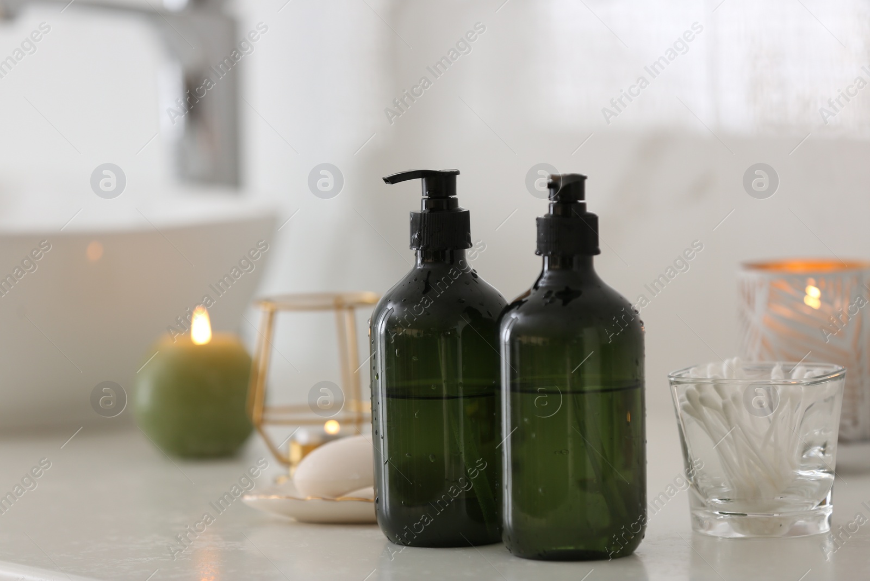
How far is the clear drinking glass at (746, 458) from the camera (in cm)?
137.1
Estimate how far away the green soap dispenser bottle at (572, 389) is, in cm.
133.1
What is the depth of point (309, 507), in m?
1.454
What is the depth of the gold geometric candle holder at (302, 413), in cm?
174.3
